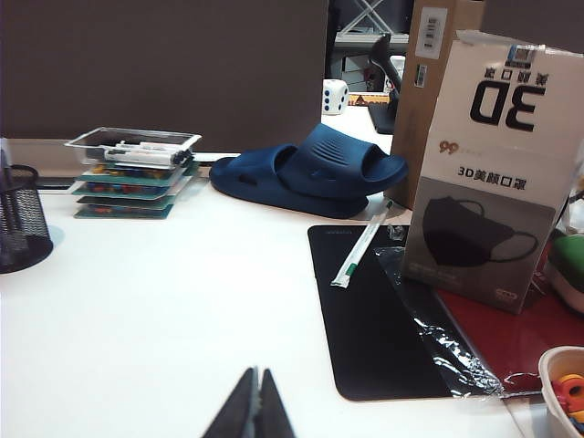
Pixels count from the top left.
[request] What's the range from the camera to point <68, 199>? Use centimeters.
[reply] 64.0
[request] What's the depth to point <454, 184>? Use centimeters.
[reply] 39.8
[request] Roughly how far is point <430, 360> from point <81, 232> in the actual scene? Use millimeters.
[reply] 456
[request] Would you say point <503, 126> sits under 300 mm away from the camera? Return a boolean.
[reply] false
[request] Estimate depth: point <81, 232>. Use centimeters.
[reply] 55.3
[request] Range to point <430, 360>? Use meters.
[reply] 0.369
